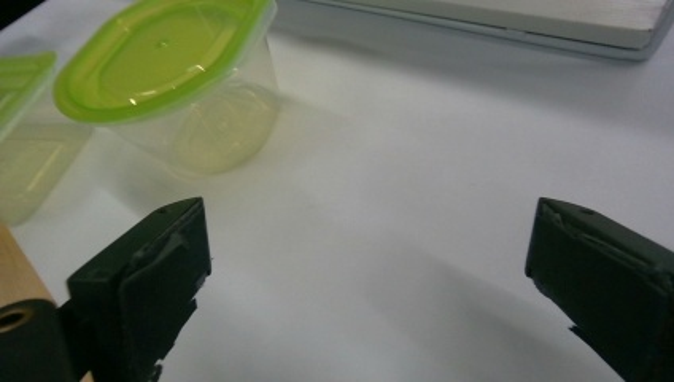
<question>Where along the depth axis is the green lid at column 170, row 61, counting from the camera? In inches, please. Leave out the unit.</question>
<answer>6.3</answer>
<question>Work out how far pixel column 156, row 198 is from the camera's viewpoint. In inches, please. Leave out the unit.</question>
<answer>7.7</answer>
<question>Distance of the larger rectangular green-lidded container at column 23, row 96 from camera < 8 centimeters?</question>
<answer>No</answer>
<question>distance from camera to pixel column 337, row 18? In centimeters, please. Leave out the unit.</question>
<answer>24.2</answer>
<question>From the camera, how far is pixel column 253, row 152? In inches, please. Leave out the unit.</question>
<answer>7.7</answer>
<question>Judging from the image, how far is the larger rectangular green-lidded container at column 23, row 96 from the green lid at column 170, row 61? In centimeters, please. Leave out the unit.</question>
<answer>10.7</answer>
